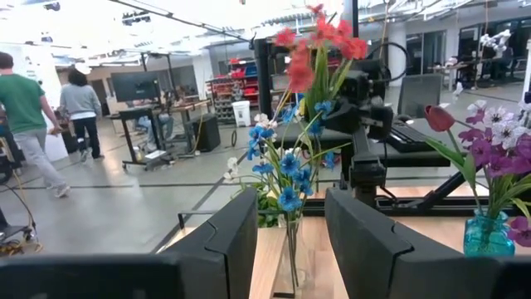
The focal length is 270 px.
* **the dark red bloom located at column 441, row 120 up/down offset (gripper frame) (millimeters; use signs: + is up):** -42
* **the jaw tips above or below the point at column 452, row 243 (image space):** above
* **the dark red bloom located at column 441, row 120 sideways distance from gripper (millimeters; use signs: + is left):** -261
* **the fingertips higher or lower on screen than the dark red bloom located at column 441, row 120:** lower
